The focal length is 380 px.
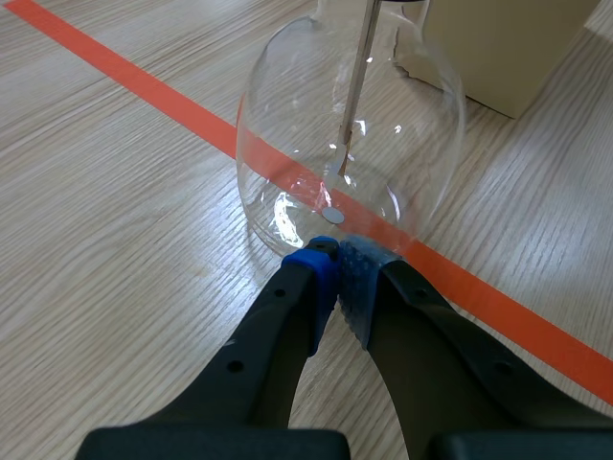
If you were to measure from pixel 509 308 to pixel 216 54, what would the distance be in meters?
0.249

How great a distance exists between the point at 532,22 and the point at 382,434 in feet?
0.763

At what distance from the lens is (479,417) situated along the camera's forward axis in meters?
0.064

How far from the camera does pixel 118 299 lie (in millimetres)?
167

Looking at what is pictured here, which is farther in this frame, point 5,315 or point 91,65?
point 91,65

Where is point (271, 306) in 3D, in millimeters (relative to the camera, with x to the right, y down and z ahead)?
(-9, 15, 86)

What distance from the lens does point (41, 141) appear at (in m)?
0.214

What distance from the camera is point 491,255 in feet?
0.637

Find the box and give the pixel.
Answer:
(508, 49)

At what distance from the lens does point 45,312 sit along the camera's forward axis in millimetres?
161

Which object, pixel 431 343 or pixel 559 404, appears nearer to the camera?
pixel 559 404

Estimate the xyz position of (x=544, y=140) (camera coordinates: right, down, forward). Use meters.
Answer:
(0.155, -0.065, 0.246)

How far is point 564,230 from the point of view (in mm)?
206

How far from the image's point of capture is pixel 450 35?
24.2 centimetres

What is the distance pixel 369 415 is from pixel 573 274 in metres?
0.130

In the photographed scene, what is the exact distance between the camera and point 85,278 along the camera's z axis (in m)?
0.171

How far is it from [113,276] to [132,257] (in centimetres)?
1.2

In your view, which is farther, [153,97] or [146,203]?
[153,97]
